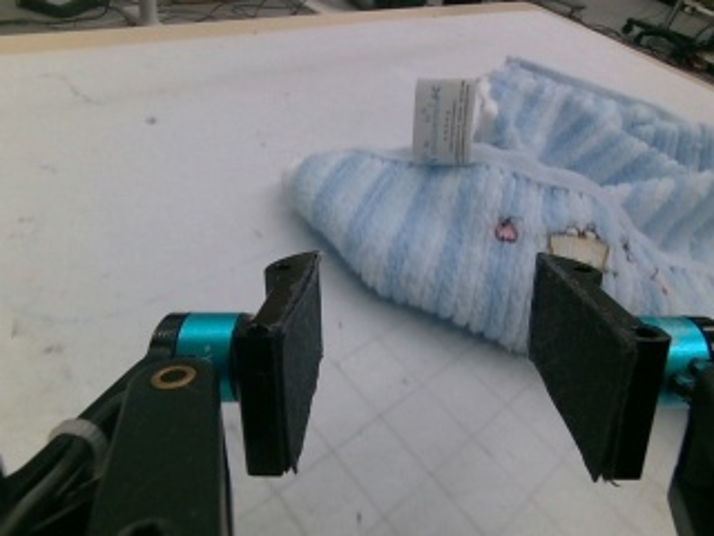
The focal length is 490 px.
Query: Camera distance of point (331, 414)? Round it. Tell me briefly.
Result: 15 centimeters from the camera.
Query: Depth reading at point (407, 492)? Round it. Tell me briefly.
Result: Estimated at 14 centimeters.
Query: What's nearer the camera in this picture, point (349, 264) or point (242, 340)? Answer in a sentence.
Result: Pretty sure it's point (242, 340).
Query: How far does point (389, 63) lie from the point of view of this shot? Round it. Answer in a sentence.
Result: The camera is 37 centimeters from point (389, 63).
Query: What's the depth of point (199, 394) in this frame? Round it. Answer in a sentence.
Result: Its depth is about 6 centimeters.
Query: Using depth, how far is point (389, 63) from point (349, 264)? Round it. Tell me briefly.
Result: Around 23 centimeters.
